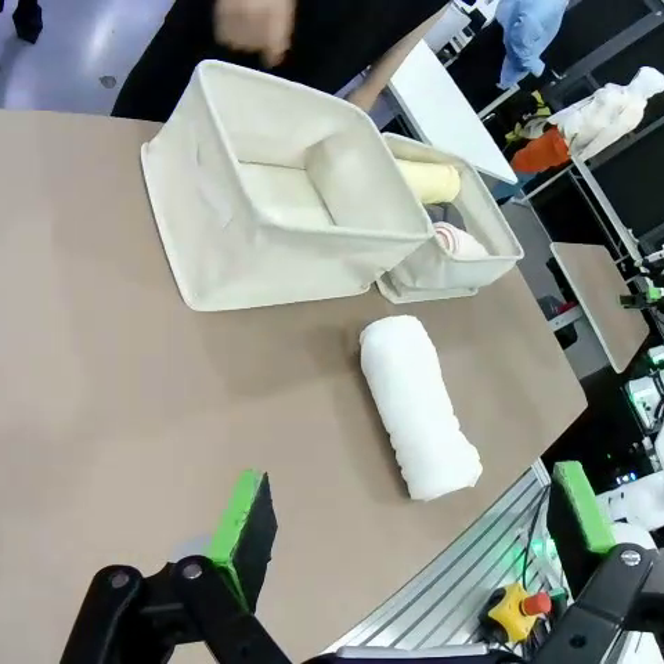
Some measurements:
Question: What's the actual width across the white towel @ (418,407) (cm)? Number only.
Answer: 8.1

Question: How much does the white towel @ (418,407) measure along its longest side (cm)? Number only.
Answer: 20.2

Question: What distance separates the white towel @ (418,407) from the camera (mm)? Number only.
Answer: 530

